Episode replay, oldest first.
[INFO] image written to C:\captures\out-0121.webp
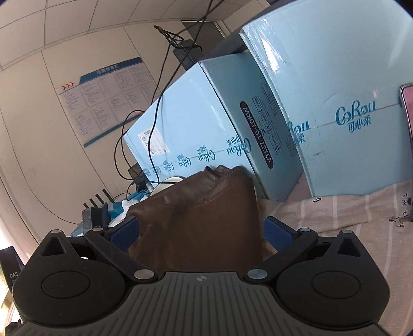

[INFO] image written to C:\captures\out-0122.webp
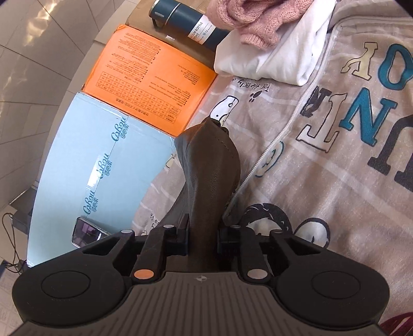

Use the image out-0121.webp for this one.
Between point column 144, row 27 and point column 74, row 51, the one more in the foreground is point column 74, row 51.
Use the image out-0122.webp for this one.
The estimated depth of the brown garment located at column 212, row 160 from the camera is 0.12 m.
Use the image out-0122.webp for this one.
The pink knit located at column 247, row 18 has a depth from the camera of 0.15 m.
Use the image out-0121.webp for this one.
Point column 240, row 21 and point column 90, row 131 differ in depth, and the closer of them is point column 90, row 131.
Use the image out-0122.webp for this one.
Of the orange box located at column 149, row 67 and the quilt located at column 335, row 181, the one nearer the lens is the quilt.
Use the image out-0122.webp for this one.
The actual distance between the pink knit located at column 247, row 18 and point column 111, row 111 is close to 0.33 m.
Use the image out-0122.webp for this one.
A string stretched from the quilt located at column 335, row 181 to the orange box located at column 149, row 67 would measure 0.45 m.
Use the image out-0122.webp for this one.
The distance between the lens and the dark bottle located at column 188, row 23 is 0.32 m.
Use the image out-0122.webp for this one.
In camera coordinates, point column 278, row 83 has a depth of 0.18 m.
